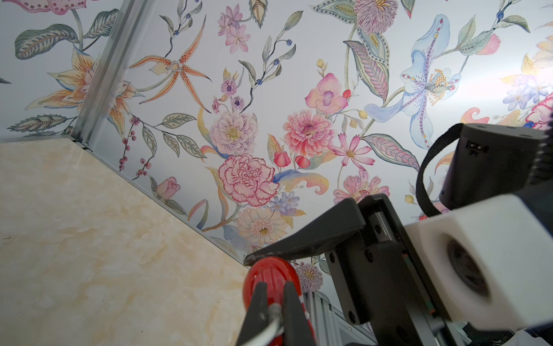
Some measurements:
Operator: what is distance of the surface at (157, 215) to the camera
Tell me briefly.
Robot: I'd estimate 486 millimetres.
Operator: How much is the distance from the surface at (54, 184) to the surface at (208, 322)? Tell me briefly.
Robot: approx 365 millimetres
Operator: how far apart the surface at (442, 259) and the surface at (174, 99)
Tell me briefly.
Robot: Roughly 597 millimetres.
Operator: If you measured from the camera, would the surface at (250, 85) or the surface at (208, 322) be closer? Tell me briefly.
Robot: The surface at (208, 322) is nearer.
